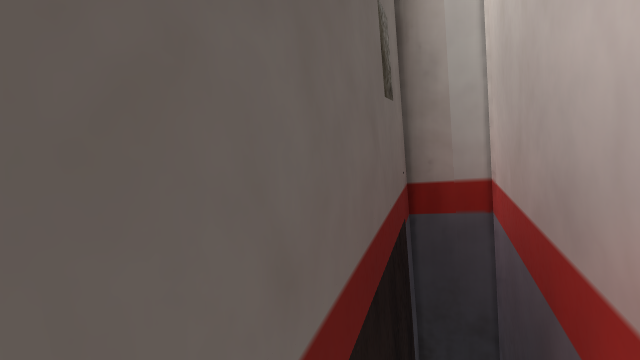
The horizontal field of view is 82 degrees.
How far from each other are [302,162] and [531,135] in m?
0.83

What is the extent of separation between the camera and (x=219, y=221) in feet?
1.22

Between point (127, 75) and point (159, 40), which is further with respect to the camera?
point (159, 40)

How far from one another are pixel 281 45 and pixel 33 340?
1.512 feet

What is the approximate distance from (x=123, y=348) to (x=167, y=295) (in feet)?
0.17

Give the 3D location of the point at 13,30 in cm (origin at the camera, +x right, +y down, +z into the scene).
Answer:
(-16.8, -8.2, 20.1)

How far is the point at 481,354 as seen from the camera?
223.1 cm

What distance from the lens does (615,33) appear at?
0.54 metres

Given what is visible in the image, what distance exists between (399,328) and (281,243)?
125.4 cm

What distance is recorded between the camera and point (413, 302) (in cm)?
219.7

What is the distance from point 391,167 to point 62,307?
1478 mm

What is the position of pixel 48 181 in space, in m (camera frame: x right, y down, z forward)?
(-0.159, 0.001, 0.214)

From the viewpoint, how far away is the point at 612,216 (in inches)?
23.23

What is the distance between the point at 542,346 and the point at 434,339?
129.6cm

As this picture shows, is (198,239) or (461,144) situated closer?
(198,239)

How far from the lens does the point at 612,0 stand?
0.55m

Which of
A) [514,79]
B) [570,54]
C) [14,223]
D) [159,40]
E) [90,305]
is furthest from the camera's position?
[514,79]

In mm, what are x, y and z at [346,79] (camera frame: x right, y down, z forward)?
(66, -252, 920)

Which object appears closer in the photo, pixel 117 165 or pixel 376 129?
pixel 117 165

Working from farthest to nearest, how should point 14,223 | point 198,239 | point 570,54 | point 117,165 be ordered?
1. point 570,54
2. point 198,239
3. point 117,165
4. point 14,223

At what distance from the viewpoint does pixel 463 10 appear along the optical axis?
2.00 meters

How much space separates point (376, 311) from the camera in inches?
43.92

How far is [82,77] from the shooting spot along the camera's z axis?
0.783ft
